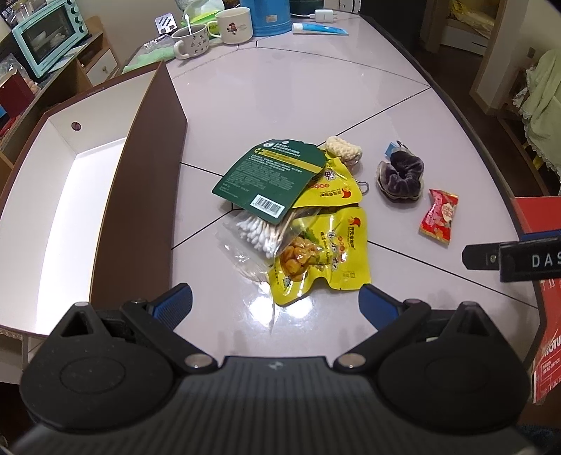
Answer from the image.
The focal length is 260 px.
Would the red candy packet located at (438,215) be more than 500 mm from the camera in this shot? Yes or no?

No

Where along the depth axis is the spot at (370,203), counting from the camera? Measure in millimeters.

285 mm

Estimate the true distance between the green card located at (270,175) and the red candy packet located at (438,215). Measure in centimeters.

19.4 cm

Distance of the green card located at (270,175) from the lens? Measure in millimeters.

266 mm

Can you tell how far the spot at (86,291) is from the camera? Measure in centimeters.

25.5 cm

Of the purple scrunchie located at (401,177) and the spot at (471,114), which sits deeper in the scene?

The spot at (471,114)

